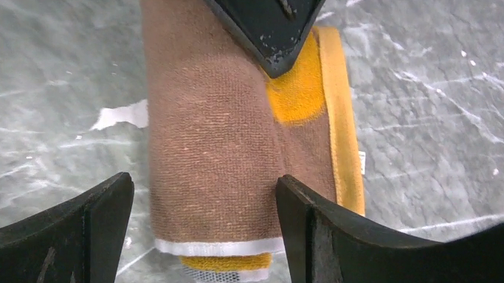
**Question:** how far is the hand from the towel @ (246, 128) at the finger tips
I need it in millimeters.
**Answer:** approximately 32 millimetres

